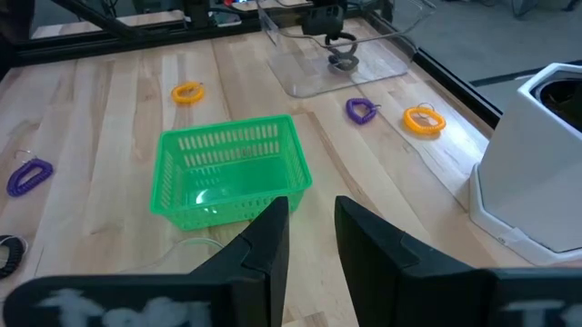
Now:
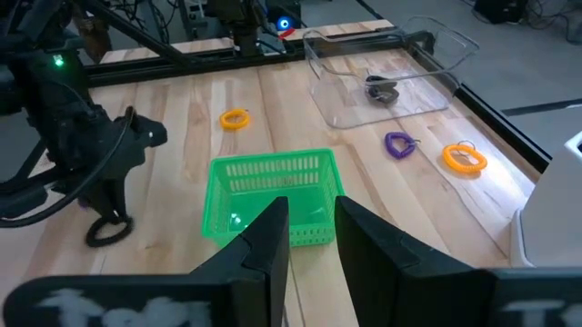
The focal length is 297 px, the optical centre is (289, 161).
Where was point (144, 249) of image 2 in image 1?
[89, 235]
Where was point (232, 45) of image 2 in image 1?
[183, 17]
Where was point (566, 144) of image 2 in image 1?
[519, 90]
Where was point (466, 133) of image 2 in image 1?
[426, 96]
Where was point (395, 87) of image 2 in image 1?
[354, 54]
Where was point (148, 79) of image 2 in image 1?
[89, 55]
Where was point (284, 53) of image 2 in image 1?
[239, 23]
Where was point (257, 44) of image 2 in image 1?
[210, 15]
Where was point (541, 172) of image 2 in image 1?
[494, 127]
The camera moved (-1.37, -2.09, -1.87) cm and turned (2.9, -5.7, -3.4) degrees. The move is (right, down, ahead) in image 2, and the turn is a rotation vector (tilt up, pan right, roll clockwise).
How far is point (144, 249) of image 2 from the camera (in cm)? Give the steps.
Match in image 1: (89, 235)
Lens distortion: small
With the camera's turn undone = (89, 235) rotated by (-2.9, 5.7, 3.4) degrees = (123, 236)
Parallax in x = 123 − 144 = -21 px
Pixels from centre = 123 − 289 = -166 px
Depth = (focal length × move right − pixels from centre × move ahead) ÷ parallax = (297 × (-1.37) − (-166) × (-1.87)) ÷ (-21) = (-406.89 − 310.42) ÷ (-21) = -717.31 ÷ (-21) = 34.2 cm
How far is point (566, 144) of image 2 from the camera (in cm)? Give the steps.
Match in image 1: (519, 90)
Lens distortion: small
With the camera's turn undone = (519, 90) rotated by (-2.9, 5.7, 3.4) degrees = (571, 116)
Parallax in y = 116 − 144 = -28 px
Pixels from centre = 116 − 161 = -45 px
Depth = (focal length × move down − pixels from centre × move ahead) ÷ parallax = (297 × (-2.09) − (-45) × (-1.87)) ÷ (-28) = (-620.73 − 84.15) ÷ (-28) = -704.88 ÷ (-28) = 25.2 cm
